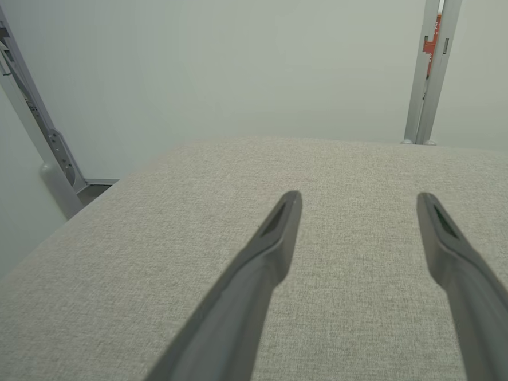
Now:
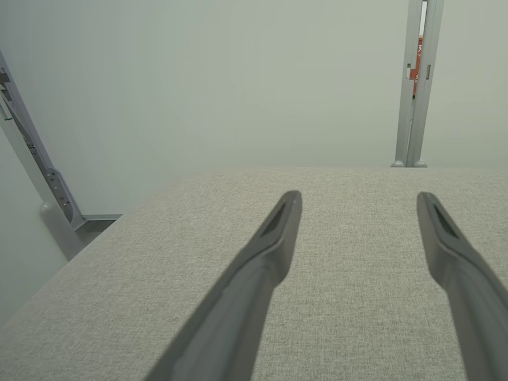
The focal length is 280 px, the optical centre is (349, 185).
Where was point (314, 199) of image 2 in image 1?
[322, 170]
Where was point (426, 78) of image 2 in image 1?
[443, 52]
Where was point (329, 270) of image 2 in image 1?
[337, 242]
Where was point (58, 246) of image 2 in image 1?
[57, 206]
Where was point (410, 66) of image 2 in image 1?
[427, 39]
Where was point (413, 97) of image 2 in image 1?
[427, 77]
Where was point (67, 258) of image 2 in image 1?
[67, 217]
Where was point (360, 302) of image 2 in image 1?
[369, 277]
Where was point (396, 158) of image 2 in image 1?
[405, 136]
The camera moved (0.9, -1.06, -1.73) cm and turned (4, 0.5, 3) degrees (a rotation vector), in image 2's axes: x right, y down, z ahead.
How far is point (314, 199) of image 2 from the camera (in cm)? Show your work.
Match in image 1: (322, 170)
Lens distortion: small
Without the rotation = (322, 170) rotated by (-4, -0.5, -3) degrees = (319, 191)
Shift in y = 191 - 199 = -8 px, too small to triangulate
Depth ~ 37.1 cm
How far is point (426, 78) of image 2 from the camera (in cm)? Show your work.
Match in image 1: (443, 52)
Lens distortion: small
Without the rotation = (443, 52) rotated by (-4, -0.5, -3) degrees = (431, 71)
Shift in y = 71 - 78 = -7 px, too small to triangulate
Depth ~ 69.9 cm
